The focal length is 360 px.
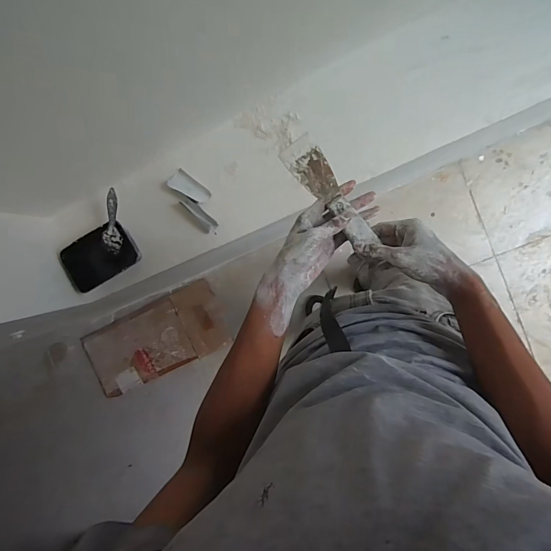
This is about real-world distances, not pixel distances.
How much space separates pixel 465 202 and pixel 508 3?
2.242 ft

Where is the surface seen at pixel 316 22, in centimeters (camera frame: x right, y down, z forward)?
(9.7, -60.0, 86.5)

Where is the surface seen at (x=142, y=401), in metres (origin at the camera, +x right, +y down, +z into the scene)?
(-0.581, 0.554, 1.600)

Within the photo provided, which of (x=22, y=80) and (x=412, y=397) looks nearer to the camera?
(x=412, y=397)

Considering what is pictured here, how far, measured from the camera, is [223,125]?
0.865m

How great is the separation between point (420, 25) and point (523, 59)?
236 millimetres

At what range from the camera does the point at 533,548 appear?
0.551ft

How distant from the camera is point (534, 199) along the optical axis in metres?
1.354

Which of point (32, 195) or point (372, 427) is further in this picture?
point (32, 195)

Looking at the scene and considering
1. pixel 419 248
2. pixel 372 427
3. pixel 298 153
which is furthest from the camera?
pixel 298 153

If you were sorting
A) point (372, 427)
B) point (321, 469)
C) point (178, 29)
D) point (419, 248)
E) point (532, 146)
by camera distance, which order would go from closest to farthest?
1. point (321, 469)
2. point (372, 427)
3. point (419, 248)
4. point (178, 29)
5. point (532, 146)

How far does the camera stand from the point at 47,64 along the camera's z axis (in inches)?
30.14

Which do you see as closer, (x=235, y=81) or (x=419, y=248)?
(x=419, y=248)

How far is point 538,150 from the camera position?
134.2 centimetres

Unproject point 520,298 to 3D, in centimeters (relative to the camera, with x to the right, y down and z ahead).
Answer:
(92.3, 8.6, 137.2)

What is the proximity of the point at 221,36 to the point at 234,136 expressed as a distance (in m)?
0.238

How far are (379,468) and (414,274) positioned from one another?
0.257 meters

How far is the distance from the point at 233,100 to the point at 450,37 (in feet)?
1.691

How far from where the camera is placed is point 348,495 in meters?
0.219

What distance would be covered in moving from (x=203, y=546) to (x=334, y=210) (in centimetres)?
38.4

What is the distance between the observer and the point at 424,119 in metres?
0.849

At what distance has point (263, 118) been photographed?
0.846 metres

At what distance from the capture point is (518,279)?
1374 millimetres
